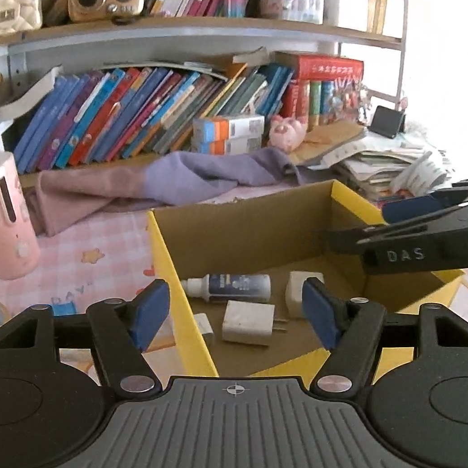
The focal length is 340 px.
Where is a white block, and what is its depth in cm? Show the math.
Location: (247, 321)
Opposite edges: (223, 320), (272, 325)
Size in pixels = sqrt((272 - 223)**2 + (325 - 320)**2) = 49 px
True size ~ 5.0 cm
Distance from the camera = focal length * true size / size in pixels = 340 * 5.0 / 49 = 34.7 cm
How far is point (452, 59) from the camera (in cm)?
116.2
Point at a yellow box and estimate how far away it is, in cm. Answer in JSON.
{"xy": [274, 234], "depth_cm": 41.4}
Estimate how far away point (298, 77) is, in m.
0.771
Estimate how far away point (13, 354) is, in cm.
6.1
